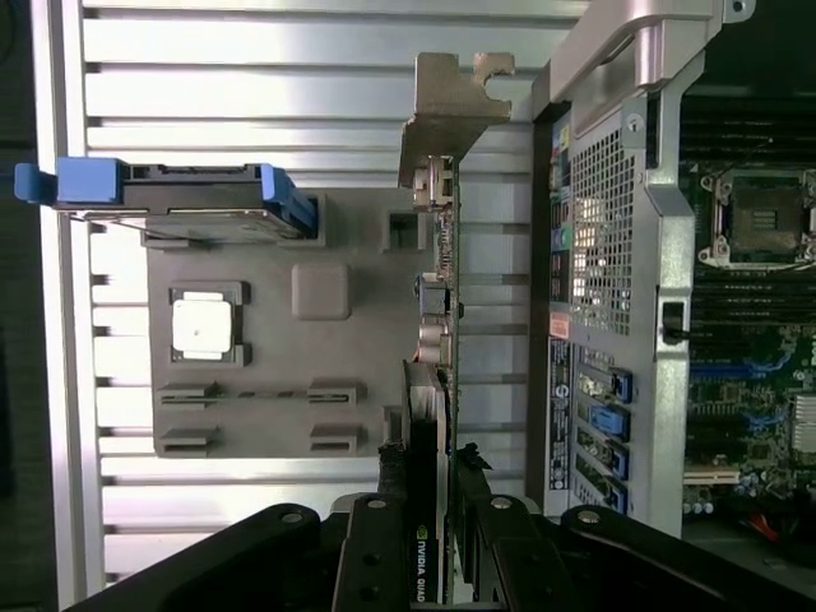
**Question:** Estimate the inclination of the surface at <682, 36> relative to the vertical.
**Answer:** 86 degrees

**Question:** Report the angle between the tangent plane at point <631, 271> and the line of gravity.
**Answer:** 1 degree

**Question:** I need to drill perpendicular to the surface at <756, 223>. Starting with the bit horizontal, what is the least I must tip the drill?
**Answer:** 89 degrees

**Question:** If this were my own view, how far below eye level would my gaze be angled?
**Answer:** 87 degrees

